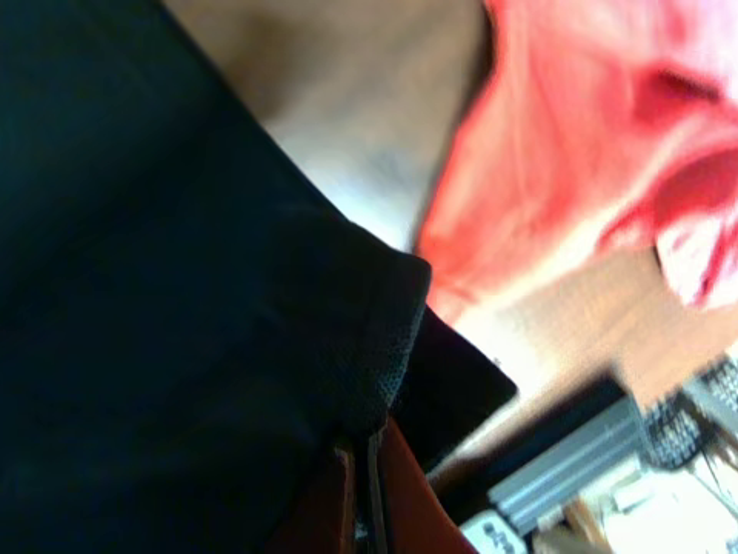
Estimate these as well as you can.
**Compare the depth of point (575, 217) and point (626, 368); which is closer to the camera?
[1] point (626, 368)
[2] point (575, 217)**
2

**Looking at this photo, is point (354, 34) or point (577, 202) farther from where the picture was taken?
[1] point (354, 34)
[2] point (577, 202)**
2

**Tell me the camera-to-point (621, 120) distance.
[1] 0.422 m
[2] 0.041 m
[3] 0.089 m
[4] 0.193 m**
4

